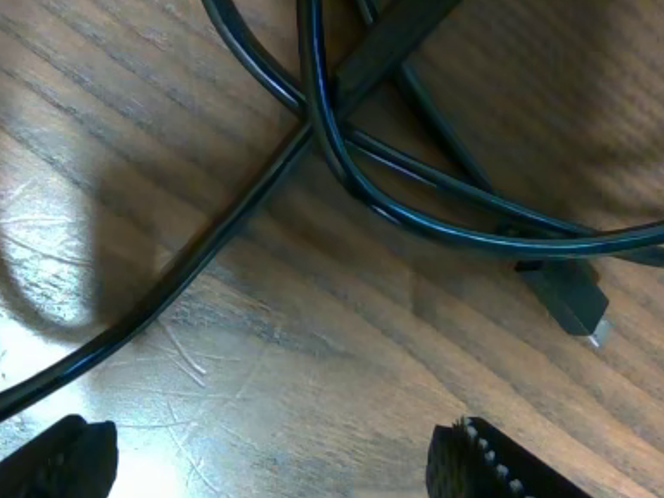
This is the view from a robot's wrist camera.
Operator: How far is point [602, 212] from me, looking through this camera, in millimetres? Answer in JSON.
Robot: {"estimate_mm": 129}
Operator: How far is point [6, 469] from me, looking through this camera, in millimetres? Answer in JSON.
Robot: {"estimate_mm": 68}
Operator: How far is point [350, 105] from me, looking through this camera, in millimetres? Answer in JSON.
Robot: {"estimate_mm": 107}
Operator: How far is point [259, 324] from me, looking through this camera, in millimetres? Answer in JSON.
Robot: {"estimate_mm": 119}
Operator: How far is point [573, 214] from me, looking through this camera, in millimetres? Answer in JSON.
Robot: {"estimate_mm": 128}
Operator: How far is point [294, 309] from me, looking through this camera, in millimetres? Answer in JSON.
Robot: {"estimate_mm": 119}
